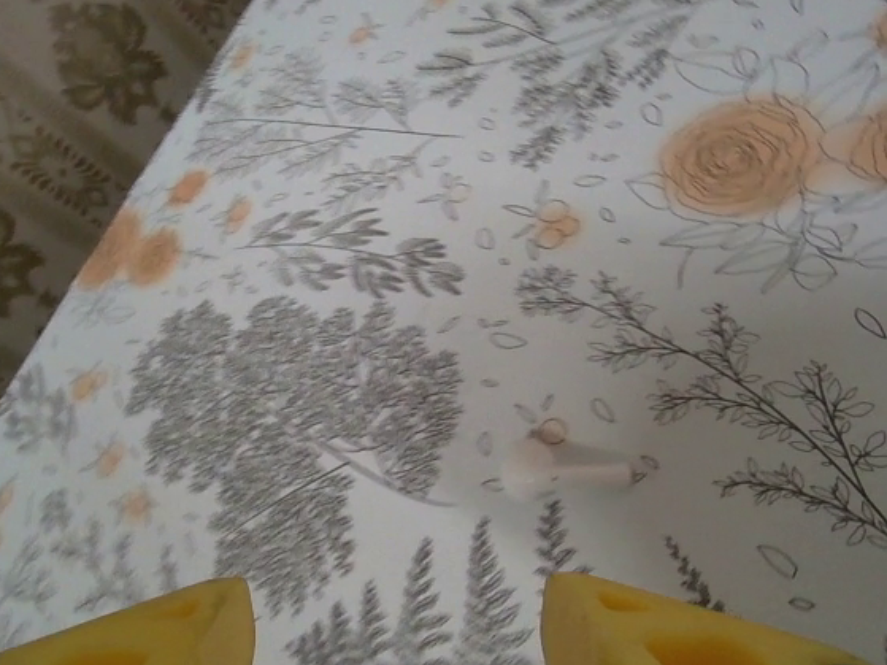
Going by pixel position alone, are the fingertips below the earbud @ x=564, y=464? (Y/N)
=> Y
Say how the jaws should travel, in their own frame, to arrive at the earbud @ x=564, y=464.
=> Right by 4.6 cm; down by 2.1 cm; forward by 6.9 cm
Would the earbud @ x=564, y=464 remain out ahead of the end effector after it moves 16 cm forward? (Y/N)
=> N
